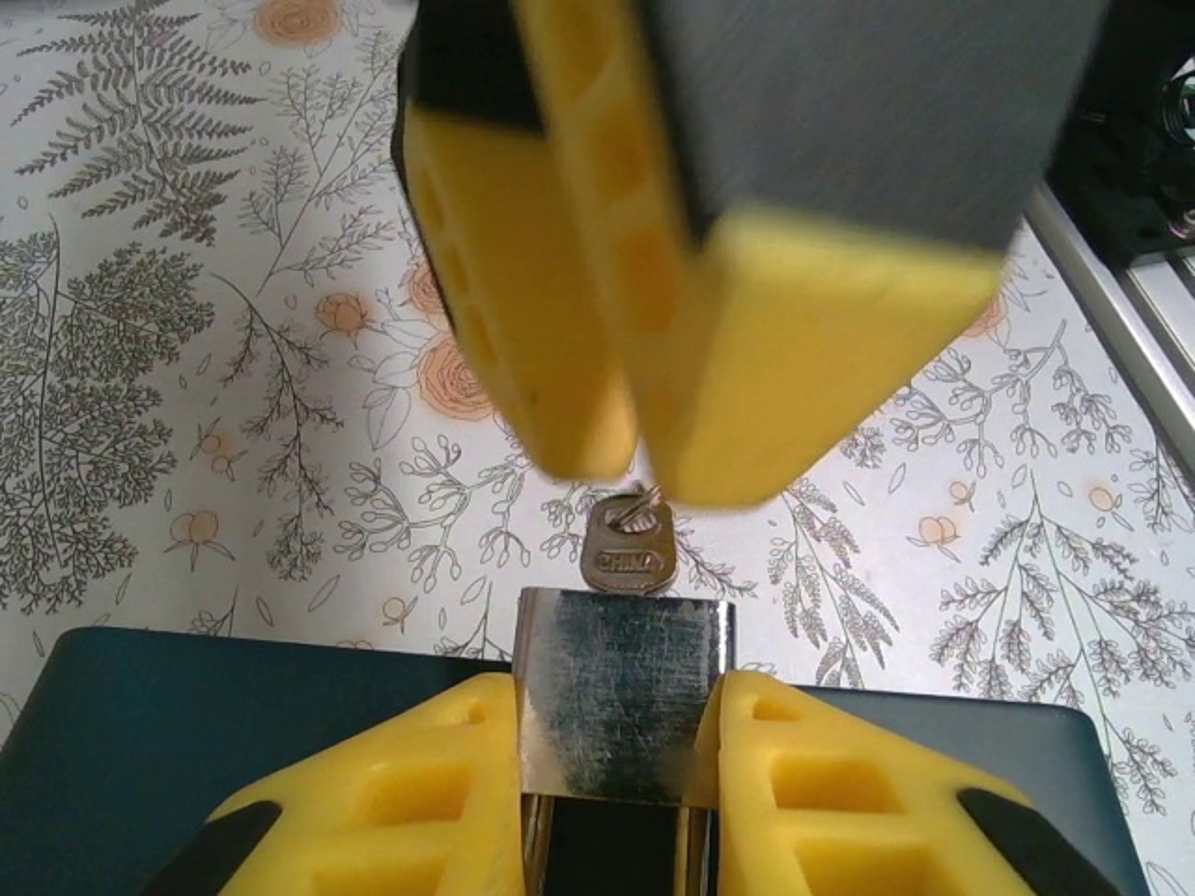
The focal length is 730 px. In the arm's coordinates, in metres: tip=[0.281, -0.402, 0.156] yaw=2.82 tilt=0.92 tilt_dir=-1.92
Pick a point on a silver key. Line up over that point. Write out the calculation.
Silver key: pixel (630, 546)
Going straight down, the gripper lands at: (617, 715)
Error right in the image ≈ 0.002 m
Error up in the image ≈ 0.023 m
Image right, in the arm's axes = (cos(yaw), sin(yaw)) = (cos(2.82), sin(2.82)) = (-0.949, 0.316)
Image up, in the arm's axes = (-sin(yaw), cos(yaw)) = (-0.316, -0.949)
Move = error right * image right + error up * image up = 0.002 * (-0.949, 0.316) + 0.023 * (-0.316, -0.949) = (-0.009, -0.021) m
Target = tip + move = (0.281, -0.402) + (-0.009, -0.021) = (0.272, -0.423) m
Distance to move = sqrt((-0.009)^2 + (-0.021)^2) = 0.023 m
Lined up before the move (within 0.02 m)? 0.023 >= 0.02, so no
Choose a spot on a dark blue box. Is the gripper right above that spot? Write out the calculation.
Dark blue box: pixel (131, 745)
Going straight down, the gripper lands at: (617, 715)
Error right in the image ≈ -0.066 m
Error up in the image ≈ -0.003 m
Image right, in the arm's axes = (cos(yaw), sin(yaw)) = (cos(2.82), sin(2.82)) = (-0.949, 0.316)
Image up, in the arm's axes = (-sin(yaw), cos(yaw)) = (-0.316, -0.949)
Move = error right * image right + error up * image up = -0.066 * (-0.949, 0.316) + (-0.003) * (-0.316, -0.949) = (0.064, -0.018) m
Target = tip + move = (0.281, -0.402) + (0.064, -0.018) = (0.345, -0.420) m
Distance to move = sqrt(0.064^2 + (-0.018)^2) = 0.066 m
Lined up (within 0.02 m)? 0.066 >= 0.02, so no
